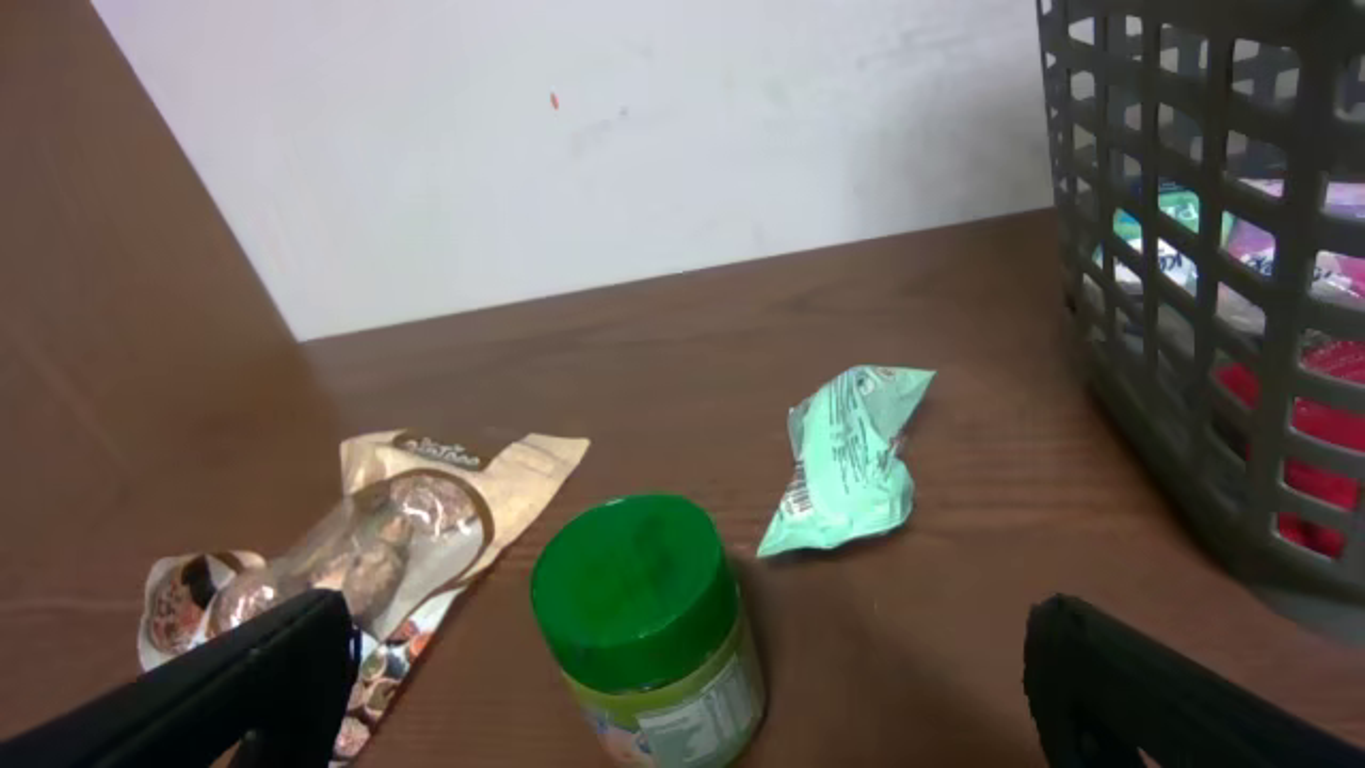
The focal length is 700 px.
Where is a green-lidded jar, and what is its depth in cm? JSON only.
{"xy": [636, 606], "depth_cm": 21.3}
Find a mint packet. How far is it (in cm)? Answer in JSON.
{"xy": [849, 489], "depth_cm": 29.3}
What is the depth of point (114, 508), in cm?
52.6
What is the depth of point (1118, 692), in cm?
7.4
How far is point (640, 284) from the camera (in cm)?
63.8
